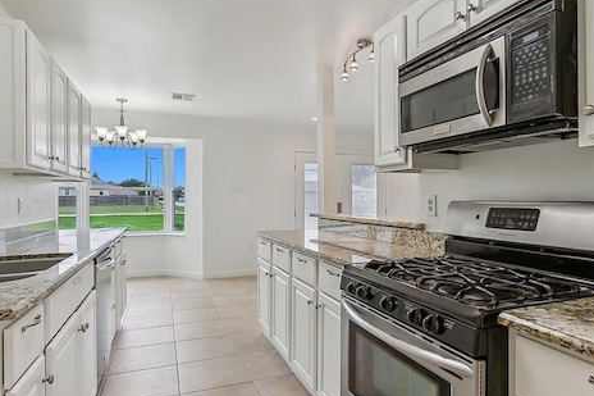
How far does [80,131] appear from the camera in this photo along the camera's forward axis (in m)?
3.50

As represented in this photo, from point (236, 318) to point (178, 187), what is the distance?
9.74 feet

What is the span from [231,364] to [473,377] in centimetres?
219

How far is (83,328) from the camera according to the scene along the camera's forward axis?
6.21 feet

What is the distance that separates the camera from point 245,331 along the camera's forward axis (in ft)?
11.5

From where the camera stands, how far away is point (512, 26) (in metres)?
1.32

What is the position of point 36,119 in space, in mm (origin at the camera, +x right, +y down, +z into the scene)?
(-1536, -460, 2279)

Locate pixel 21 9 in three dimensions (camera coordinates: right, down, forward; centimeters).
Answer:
(-183, -125, 257)

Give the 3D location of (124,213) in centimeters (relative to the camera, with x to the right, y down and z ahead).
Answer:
(-269, 24, 600)

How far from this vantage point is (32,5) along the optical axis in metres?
2.52

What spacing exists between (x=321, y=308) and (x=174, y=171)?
473 centimetres

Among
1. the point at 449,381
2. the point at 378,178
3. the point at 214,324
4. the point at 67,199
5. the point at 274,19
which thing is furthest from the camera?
the point at 378,178

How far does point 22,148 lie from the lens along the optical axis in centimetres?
214

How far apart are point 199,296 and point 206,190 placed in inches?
66.8

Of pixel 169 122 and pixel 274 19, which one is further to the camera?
pixel 169 122

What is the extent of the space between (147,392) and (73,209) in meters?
4.05

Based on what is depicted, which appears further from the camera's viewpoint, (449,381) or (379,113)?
(379,113)

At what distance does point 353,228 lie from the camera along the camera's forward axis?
296 centimetres

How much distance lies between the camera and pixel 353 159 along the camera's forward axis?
7.00 metres

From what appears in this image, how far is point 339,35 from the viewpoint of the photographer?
9.45 feet

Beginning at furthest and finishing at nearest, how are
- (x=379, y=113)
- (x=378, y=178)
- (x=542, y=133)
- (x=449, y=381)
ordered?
(x=378, y=178) > (x=379, y=113) > (x=542, y=133) > (x=449, y=381)

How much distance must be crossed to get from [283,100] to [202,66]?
1375 mm
